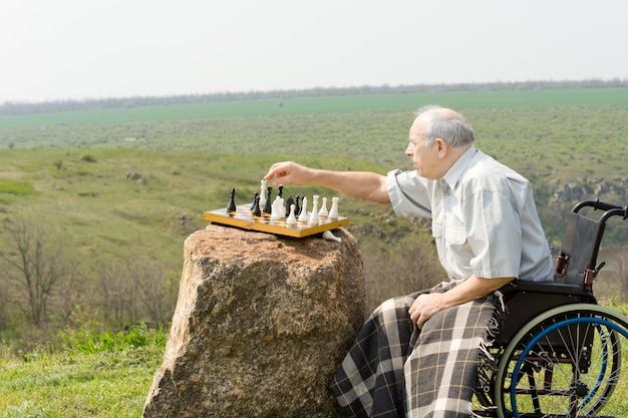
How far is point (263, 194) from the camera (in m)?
5.37
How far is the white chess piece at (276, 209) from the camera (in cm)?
517.6
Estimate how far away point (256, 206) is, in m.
5.36
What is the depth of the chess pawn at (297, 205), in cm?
530.1
